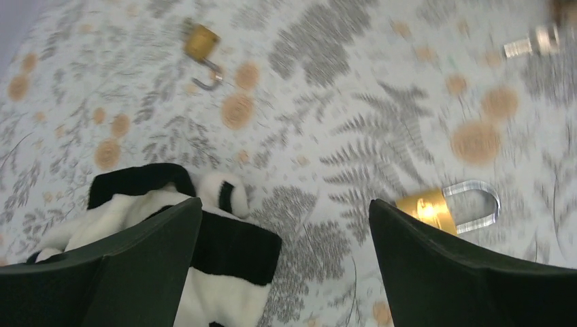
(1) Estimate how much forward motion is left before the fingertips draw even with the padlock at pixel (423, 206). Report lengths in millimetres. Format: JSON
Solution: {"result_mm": 52}
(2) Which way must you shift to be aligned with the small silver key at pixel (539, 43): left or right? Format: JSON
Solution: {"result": "right"}
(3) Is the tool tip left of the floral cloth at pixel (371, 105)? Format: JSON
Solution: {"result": true}
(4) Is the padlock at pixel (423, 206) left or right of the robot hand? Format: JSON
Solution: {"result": "right"}
